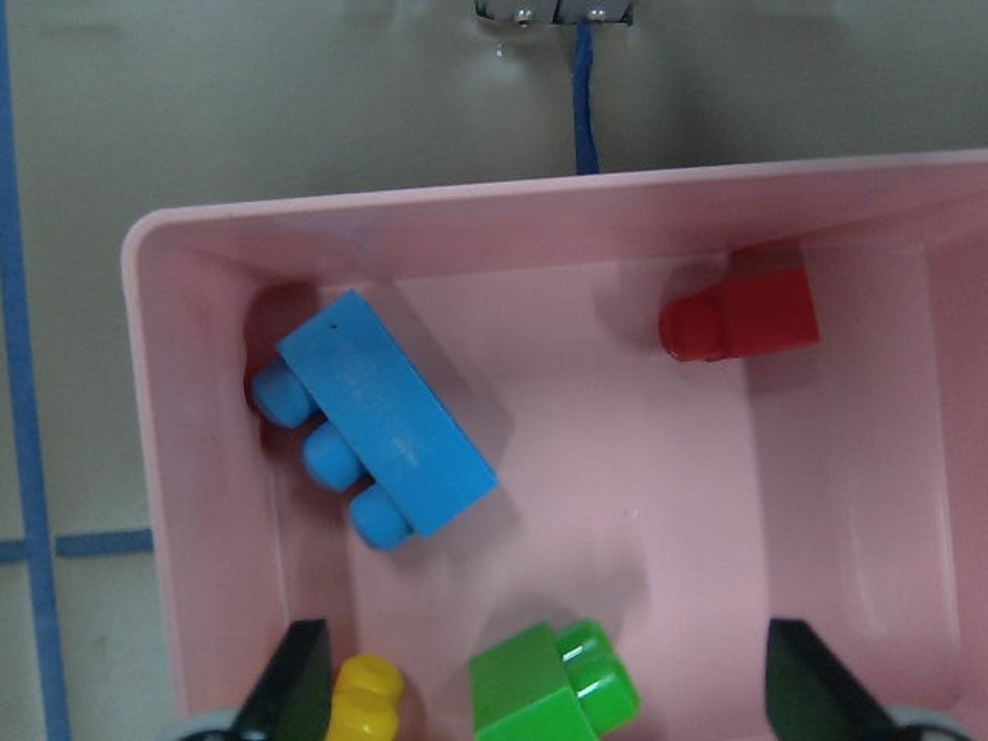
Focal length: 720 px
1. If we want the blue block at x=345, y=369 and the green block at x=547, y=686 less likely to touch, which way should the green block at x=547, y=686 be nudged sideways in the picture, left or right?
Right.
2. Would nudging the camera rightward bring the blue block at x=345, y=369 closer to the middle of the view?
No.
